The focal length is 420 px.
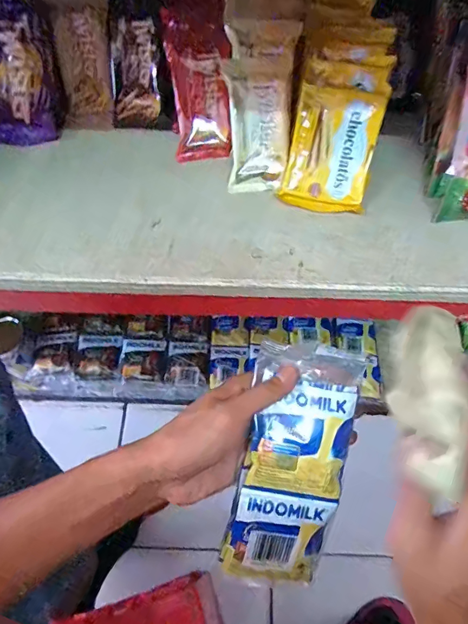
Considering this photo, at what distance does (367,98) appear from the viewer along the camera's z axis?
45.1 centimetres

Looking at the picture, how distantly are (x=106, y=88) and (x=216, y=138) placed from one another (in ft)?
0.506

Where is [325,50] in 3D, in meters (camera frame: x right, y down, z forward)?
(0.102, -0.291, 0.461)

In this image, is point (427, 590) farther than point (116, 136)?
No

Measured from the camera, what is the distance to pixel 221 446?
0.964 feet

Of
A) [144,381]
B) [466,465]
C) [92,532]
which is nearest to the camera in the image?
[466,465]

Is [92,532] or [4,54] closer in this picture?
[92,532]

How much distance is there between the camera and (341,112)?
0.451 meters

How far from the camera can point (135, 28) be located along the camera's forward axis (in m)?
0.486

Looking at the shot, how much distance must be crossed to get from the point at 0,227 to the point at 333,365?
408 millimetres

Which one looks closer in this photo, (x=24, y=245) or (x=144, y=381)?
(x=24, y=245)

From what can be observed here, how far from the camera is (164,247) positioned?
18.20 inches

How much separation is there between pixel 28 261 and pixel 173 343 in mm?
345

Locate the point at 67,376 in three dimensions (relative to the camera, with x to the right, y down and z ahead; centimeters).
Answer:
(-29.5, 11.5, 73.7)

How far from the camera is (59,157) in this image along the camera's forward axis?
0.531 meters

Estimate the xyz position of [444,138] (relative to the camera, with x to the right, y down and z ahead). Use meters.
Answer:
(0.230, -0.189, 0.454)

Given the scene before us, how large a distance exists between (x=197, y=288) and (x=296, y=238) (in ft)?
0.413

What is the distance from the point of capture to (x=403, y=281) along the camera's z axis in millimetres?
434

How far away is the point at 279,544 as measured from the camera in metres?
0.332

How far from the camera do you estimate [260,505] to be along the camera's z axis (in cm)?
32.5

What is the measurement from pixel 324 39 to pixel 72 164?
33.3cm

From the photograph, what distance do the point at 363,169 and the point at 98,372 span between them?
537 mm

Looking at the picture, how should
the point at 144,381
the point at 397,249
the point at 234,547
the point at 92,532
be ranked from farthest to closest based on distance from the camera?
the point at 144,381, the point at 397,249, the point at 234,547, the point at 92,532
